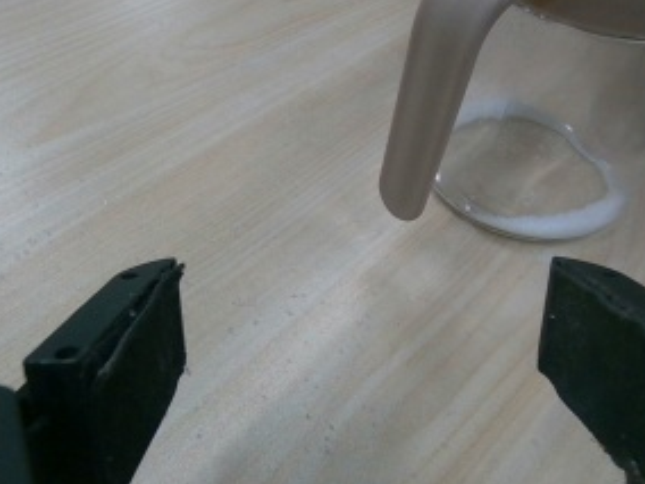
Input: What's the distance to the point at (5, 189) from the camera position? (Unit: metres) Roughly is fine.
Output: around 0.18 m
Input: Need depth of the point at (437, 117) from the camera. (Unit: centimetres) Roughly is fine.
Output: around 12 cm
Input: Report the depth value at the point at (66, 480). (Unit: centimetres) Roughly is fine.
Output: around 6 cm
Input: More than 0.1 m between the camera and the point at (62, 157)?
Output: yes
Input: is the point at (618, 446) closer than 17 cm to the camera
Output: yes
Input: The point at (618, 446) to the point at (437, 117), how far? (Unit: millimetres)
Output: around 78 mm
